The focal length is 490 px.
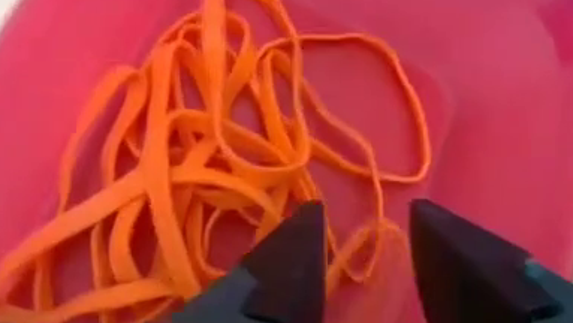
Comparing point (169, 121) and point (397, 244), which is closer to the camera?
point (169, 121)

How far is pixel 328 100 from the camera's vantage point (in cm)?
16.7

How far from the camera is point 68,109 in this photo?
14.4 cm

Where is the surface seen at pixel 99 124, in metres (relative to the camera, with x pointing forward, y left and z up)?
(0.146, 0.054, 0.011)

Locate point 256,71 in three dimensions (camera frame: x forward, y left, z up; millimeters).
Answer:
(158, 9, 30)

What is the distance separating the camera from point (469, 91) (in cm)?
17.1

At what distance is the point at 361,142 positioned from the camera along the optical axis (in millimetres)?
164

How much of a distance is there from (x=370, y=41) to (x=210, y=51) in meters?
0.059

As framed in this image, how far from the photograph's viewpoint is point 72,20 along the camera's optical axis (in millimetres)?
151

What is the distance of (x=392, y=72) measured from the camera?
0.175 m

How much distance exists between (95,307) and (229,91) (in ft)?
0.230

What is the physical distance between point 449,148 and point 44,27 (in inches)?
5.52

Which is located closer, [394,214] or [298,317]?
[298,317]

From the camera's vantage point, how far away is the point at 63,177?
13.4cm

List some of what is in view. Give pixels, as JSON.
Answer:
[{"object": "orange bands", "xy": [198, 171]}]

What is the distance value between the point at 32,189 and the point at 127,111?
0.032 m

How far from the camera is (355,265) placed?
16.0 centimetres

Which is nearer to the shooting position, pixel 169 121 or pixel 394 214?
pixel 169 121
